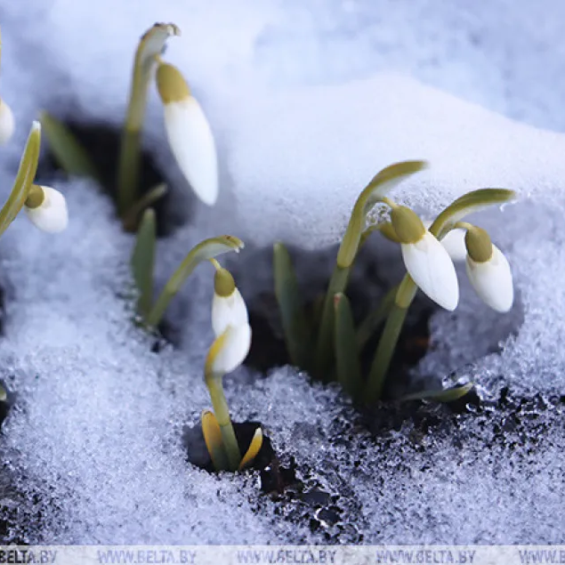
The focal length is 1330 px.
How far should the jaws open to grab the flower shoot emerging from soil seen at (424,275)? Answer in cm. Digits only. 4
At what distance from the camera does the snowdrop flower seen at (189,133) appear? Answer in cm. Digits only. 24
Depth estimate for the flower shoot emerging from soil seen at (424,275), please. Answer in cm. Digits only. 22
